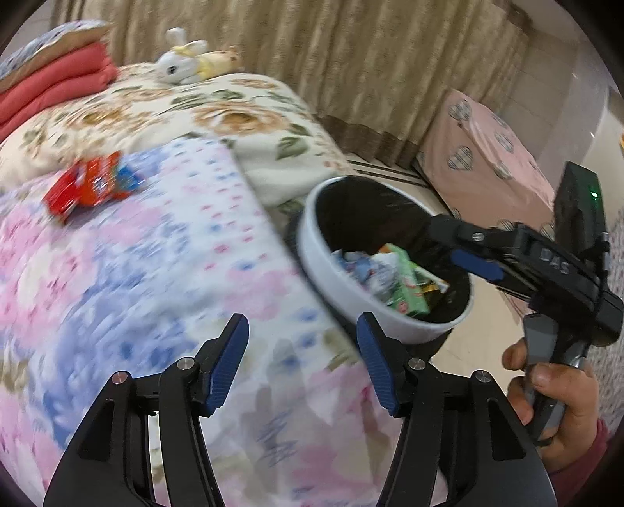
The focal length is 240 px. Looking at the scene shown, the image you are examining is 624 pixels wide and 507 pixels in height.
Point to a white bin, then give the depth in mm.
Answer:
(312,249), 189 mm

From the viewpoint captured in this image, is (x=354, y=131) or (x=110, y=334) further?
(x=354, y=131)

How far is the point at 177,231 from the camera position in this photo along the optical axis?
0.674 feet

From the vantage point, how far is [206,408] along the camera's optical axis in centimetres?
6.1

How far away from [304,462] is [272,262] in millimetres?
159

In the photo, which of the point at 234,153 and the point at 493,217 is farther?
the point at 493,217

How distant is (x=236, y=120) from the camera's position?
14.68 inches

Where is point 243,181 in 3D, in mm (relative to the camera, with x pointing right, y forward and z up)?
(-72, 293, 95)

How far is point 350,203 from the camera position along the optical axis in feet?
0.95

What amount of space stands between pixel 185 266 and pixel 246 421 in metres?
0.13

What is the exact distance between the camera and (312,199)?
0.22m

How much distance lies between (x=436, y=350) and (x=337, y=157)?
1.275 ft

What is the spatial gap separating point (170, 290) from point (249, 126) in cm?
33.2

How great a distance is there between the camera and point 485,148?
1.07 m

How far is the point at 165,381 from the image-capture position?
0.06 meters

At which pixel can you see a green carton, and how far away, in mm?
[410, 291], 221 mm

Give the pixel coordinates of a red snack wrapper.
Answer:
[91, 185]

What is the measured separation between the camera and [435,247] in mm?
280

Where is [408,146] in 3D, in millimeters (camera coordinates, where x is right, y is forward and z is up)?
(838, 1596, 855)

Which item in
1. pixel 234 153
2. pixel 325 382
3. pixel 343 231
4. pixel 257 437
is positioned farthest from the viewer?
pixel 234 153
